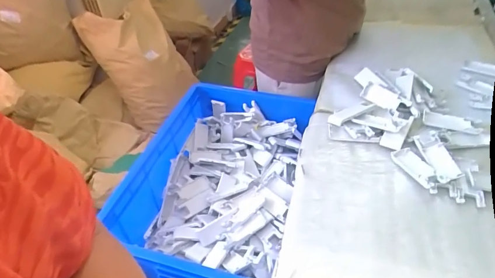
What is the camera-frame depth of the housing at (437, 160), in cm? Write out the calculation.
Edges: (422, 132), (452, 180)
Physical size across the line of sight: about 10.3 cm
Size in the image = sqrt((452 - 422)^2 + (180 - 132)^2) = 57 px
Focal length: about 360 px
Depth = focal length * physical size / size in the image = 360 * 10.3 / 57 = 65.1 cm
